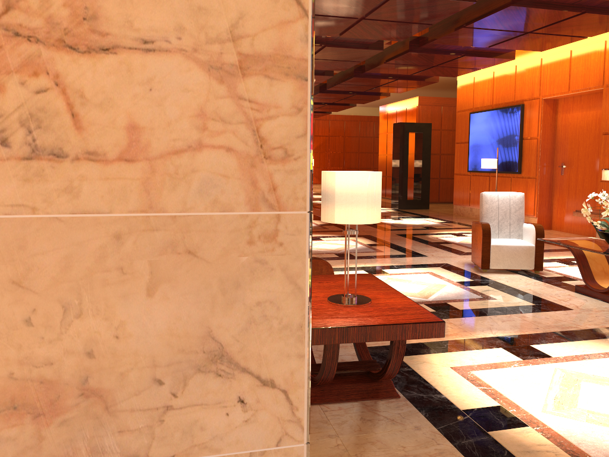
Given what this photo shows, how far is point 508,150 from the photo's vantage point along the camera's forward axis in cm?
1146

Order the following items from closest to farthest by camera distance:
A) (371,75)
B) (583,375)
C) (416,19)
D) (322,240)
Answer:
(583,375), (416,19), (322,240), (371,75)

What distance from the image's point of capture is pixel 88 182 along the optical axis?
1.17m

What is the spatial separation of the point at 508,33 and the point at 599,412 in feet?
21.1

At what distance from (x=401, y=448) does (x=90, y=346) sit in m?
1.75

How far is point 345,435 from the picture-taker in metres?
2.56

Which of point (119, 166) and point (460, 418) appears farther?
point (460, 418)

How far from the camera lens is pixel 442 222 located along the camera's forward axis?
473 inches

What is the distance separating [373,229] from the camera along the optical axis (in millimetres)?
10478

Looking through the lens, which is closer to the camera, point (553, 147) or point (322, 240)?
point (322, 240)

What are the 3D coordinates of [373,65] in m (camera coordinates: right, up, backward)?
(1.43, 2.96, -10.96)

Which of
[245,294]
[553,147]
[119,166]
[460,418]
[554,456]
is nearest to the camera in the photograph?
[119,166]

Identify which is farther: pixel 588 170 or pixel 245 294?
pixel 588 170

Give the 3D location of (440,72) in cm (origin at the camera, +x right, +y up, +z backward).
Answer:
(292, 290, -1131)

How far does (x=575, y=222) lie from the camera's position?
400 inches

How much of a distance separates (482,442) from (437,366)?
0.93 m

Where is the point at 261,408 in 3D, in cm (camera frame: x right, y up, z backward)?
(-11, -50, -131)

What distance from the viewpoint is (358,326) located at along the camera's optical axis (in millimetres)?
2538

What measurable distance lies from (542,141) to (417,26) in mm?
4552

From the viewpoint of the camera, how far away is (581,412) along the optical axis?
2.82 m

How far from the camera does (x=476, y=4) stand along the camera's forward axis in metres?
7.28

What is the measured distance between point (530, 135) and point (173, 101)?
10885 millimetres

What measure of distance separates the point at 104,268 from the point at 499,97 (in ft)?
39.3
